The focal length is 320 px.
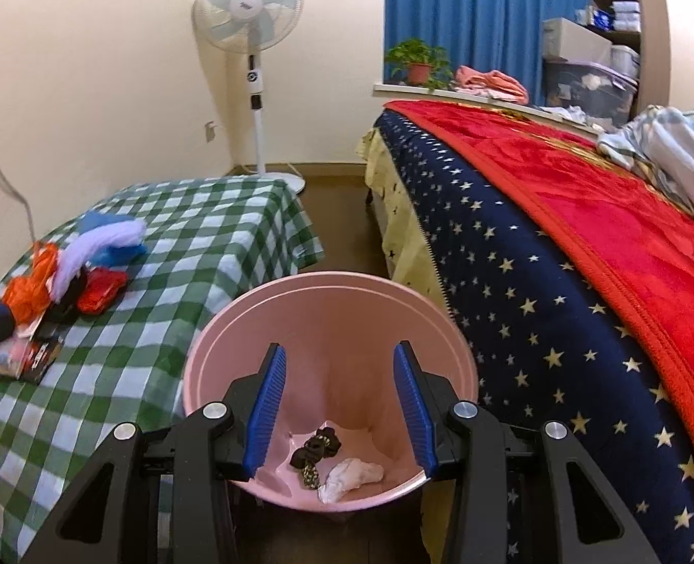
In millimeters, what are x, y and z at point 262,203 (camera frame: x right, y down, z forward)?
(-133, -123, 472)

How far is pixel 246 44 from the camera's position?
982 millimetres

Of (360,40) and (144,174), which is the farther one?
(360,40)

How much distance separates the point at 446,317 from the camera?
11.42 inches

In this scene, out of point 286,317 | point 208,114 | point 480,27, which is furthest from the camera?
point 480,27

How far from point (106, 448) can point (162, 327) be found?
23.0 centimetres

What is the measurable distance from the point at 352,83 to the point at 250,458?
1.595 m

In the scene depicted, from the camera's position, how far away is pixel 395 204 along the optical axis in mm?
521

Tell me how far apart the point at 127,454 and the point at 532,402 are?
19.1cm

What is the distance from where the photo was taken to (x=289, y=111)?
136.8 centimetres

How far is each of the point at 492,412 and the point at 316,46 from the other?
156.9cm

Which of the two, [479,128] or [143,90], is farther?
[143,90]

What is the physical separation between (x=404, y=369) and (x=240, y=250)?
12.40 inches

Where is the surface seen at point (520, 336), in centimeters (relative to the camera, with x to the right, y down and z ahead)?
(10.9, 3.5, 17.5)

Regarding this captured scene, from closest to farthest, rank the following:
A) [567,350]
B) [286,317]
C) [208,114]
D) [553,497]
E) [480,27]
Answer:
[553,497]
[567,350]
[286,317]
[208,114]
[480,27]

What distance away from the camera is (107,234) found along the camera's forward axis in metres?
0.242

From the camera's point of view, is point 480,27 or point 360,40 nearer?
point 360,40

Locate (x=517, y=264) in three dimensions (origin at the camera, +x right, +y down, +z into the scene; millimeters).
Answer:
(115, -11, 189)

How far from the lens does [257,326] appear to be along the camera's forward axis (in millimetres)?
326

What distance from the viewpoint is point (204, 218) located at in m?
0.438

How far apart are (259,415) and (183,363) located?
20.3 cm

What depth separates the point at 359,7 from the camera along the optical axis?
105.8 centimetres

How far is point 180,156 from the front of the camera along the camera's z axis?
97.5cm
